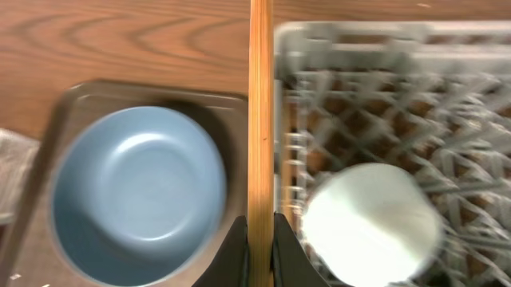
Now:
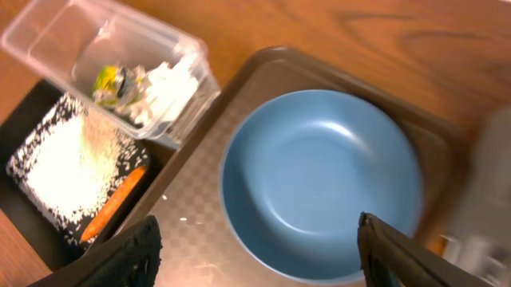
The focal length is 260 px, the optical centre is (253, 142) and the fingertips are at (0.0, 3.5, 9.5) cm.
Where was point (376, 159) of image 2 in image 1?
[190, 150]
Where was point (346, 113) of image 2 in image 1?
[151, 122]
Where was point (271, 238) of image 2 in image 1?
[132, 259]
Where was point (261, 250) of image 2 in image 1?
[124, 277]
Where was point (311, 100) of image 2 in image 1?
[117, 121]
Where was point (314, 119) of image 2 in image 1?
[130, 137]
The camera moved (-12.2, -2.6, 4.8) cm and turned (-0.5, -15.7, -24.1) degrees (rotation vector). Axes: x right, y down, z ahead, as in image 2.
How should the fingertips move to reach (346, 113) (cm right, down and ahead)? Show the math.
In image 1: (151, 122)
Lens distortion: small
With the camera's turn undone = (151, 122) rotated by (0.5, 15.7, 24.1) degrees = (241, 98)
Shift in x = 241 − 346 = -105 px
Pixels from centre = 241 − 253 = -12 px
Depth = (focal length × move right − pixels from centre × move ahead) / shift = (260 × (-12.2) − (-12) × 4.8) / (-105) = (-3172 − (-57.6)) / (-105) = -3114.4 / (-105) = 29.7 cm
Right of the camera = (x − centre x) × depth / focal length = (346 − 253) × 29.7 / 260 = 10.6 cm
Down from the camera = (y − centre y) × depth / focal length = (113 − 142) × 29.7 / 260 = -3.3 cm
From the fingertips = (right, down, depth) − fingertips = (10.6, -3.3, 29.7) − (0.0, 3.5, 9.5) = (10.6, -6.8, 20.2) cm
Is that point where the fingertips would close? no
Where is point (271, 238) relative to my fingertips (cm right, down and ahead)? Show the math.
In image 1: (132, 259)
Lens distortion: small
With the camera's turn undone = (132, 259) rotated by (0.5, 15.7, 24.1) degrees = (177, 205)
Shift in x = 177 − 271 = -94 px
Pixels from centre = 177 − 253 = -76 px
Depth = (focal length × move right − pixels from centre × move ahead) / shift = (260 × (-12.2) − (-76) × 4.8) / (-94) = (-3172 − (-364.8)) / (-94) = -2807.2 / (-94) = 29.9 cm
Right of the camera = (x − centre x) × depth / focal length = (271 − 253) × 29.9 / 260 = 2.1 cm
Down from the camera = (y − centre y) × depth / focal length = (238 − 142) × 29.9 / 260 = 11.0 cm
From the fingertips = (right, down, depth) − fingertips = (2.1, 11.0, 29.9) − (0.0, 3.5, 9.5) = (2.1, 7.5, 20.4) cm
Is that point where the fingertips would close? no
